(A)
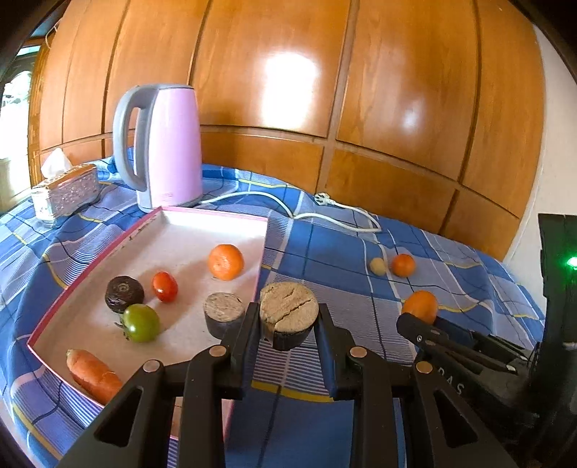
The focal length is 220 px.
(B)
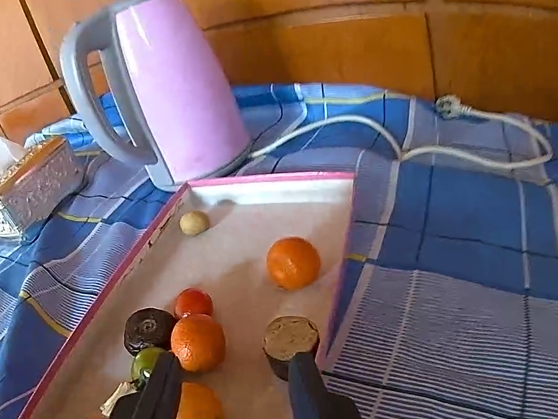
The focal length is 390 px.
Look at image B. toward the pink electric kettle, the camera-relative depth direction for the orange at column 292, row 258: farther
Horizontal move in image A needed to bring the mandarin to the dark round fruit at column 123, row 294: left.
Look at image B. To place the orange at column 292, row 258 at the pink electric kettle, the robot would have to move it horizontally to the left in the image.
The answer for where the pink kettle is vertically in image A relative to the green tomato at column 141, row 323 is up.
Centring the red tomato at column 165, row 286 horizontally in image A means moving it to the right.
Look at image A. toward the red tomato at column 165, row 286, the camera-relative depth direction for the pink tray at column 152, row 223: closer
